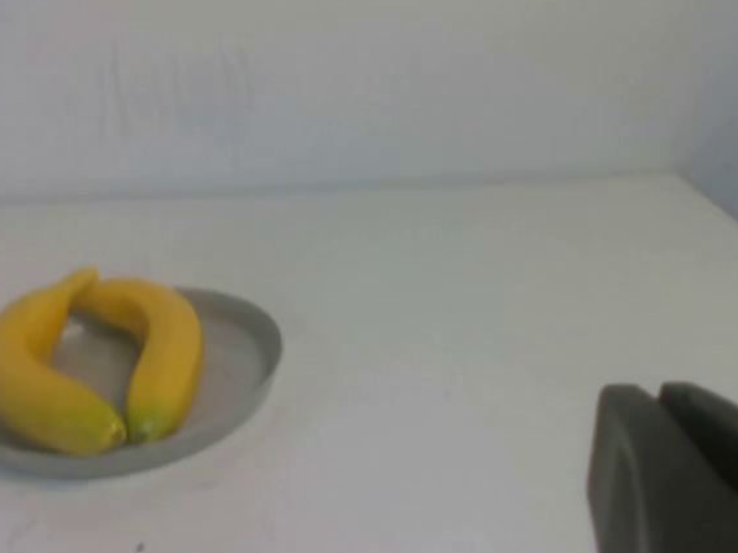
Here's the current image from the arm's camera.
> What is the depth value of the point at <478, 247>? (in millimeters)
643
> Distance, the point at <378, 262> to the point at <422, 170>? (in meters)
0.169
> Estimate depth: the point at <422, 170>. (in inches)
29.8
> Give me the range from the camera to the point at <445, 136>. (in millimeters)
744
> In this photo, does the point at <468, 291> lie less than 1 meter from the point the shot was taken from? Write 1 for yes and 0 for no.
1
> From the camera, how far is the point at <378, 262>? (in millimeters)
620
